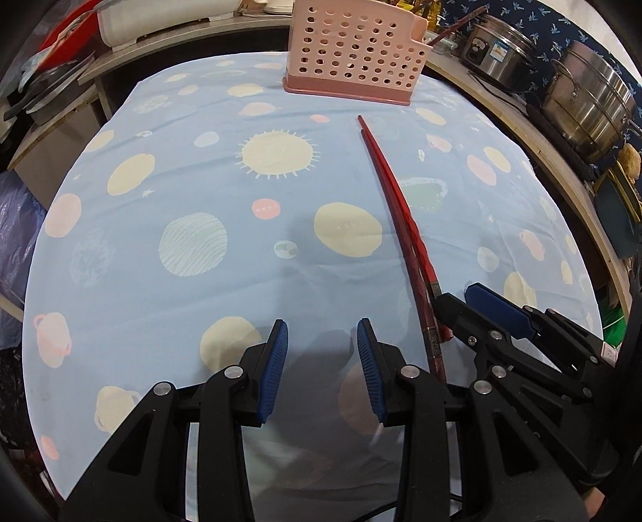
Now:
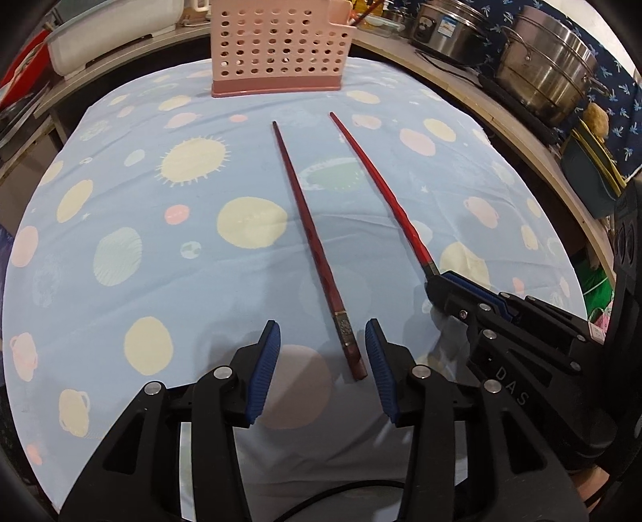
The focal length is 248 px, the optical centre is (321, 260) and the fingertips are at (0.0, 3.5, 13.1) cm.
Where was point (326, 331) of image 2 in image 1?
[416, 343]
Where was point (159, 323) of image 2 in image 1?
[249, 324]
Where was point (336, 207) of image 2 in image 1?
[424, 227]
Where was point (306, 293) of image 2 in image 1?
[402, 307]
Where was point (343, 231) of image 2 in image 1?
[431, 250]
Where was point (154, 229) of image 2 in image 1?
[240, 220]
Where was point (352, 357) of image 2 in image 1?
[437, 371]
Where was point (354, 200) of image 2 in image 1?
[437, 222]
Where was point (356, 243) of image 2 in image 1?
[441, 264]
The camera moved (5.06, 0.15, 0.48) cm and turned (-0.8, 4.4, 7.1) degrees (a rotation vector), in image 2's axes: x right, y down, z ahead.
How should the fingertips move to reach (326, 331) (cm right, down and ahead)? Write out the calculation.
Match in image 1: (416, 343)
Lens distortion: too large to triangulate
Depth ≈ 13.5 cm
Right of the camera = (x − centre x) × depth / focal length = (326 − 321) × 13.5 / 248 = 0.3 cm
Down from the camera = (y − centre y) × depth / focal length = (331 − 260) × 13.5 / 248 = 3.9 cm
Offset = (right, down, depth) − fingertips = (0.3, 3.9, 13.5) − (0.0, 3.5, 13.1) = (0.3, 0.4, 0.4) cm
Would the fingertips close on that exact spot? yes
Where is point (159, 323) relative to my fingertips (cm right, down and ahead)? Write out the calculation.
Match in image 1: (249, 324)
Lens distortion: too large to triangulate
Depth ≈ 11.9 cm
Right of the camera ≈ -9.5 cm
Down from the camera ≈ 3.6 cm
Offset = (right, down, depth) − fingertips = (-9.5, 3.6, 11.9) − (0.0, 3.5, 13.1) = (-9.5, 0.1, -1.2) cm
Would the fingertips close on that exact spot? no
